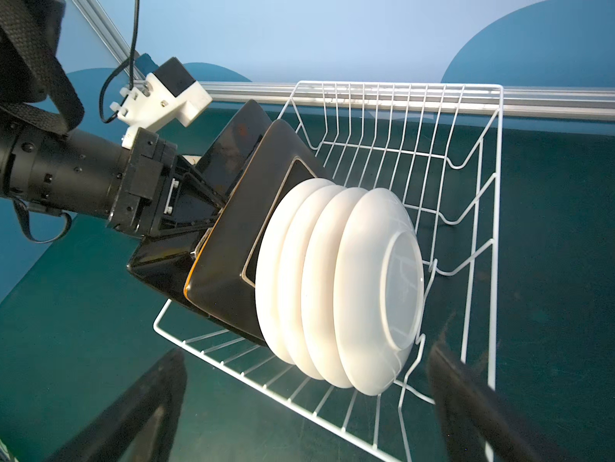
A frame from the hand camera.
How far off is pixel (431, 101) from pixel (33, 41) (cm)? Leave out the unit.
48.3
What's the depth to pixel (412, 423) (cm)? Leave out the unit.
31.0
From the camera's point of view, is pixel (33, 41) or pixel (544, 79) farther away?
pixel (544, 79)
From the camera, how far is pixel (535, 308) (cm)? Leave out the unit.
33.5
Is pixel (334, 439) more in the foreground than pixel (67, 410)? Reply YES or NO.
YES
